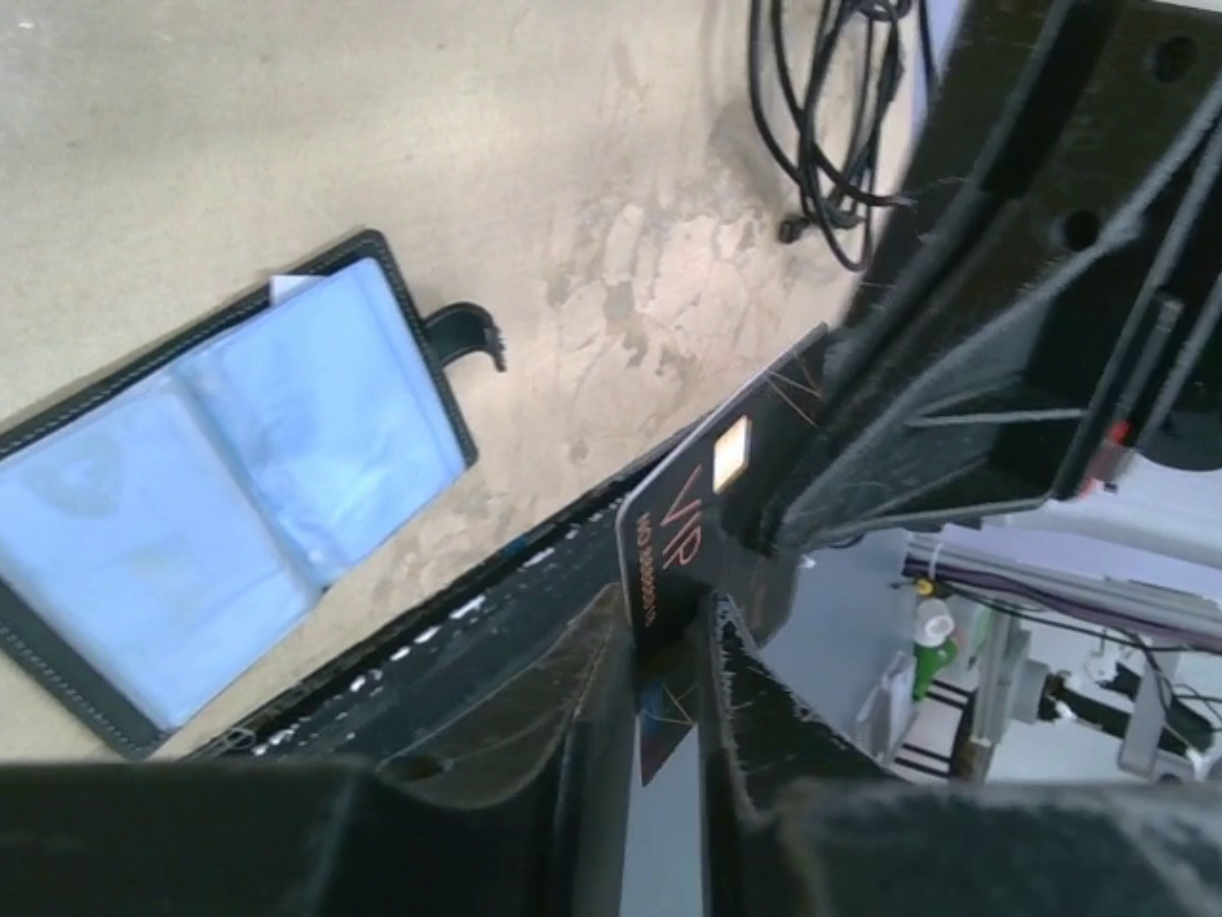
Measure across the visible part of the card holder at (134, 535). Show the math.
Actual span: about 10.0 cm
Opposite edges: (121, 368), (274, 641)
Span in pixels = sqrt((274 - 121)^2 + (641 - 368)^2) = 313 px
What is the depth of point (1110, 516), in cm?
46.8
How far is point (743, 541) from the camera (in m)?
0.146
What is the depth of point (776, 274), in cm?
54.4
